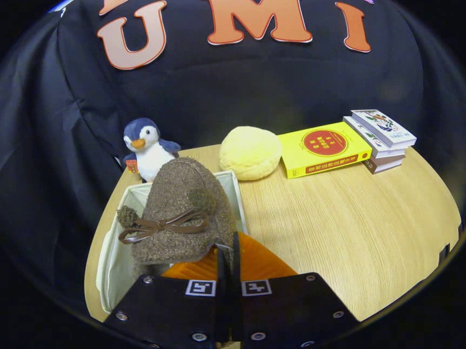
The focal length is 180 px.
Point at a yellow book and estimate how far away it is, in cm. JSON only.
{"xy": [324, 149], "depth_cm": 44.0}
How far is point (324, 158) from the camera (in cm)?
41.6
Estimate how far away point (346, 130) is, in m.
0.471
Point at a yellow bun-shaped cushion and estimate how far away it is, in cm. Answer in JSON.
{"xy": [251, 153], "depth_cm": 40.8}
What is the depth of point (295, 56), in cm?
48.3
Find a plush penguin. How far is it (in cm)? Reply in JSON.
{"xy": [146, 149], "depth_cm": 44.0}
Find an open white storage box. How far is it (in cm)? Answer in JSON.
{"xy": [117, 262], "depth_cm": 16.6}
